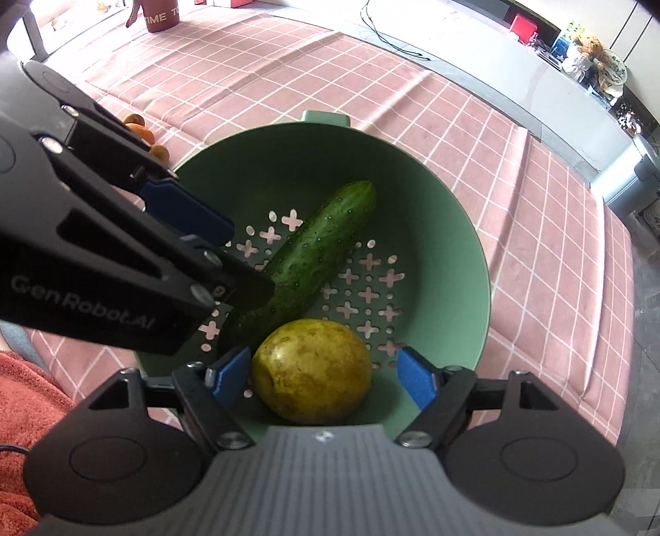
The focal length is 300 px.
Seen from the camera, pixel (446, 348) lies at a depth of 6 in.
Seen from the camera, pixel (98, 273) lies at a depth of 2 in.
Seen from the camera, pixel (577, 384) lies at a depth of 8 in.
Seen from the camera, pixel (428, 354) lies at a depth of 7 in.
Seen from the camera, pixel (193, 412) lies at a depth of 3 in.
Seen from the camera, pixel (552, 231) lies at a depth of 11 in.
